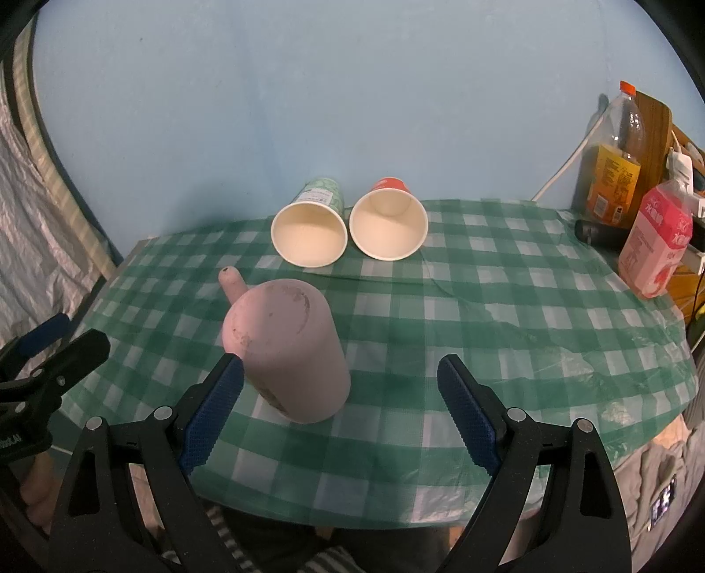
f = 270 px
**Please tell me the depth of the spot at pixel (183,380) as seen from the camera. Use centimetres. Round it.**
23

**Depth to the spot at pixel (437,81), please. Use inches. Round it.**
10

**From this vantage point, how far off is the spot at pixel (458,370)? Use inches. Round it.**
4

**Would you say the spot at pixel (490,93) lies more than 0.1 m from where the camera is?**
yes

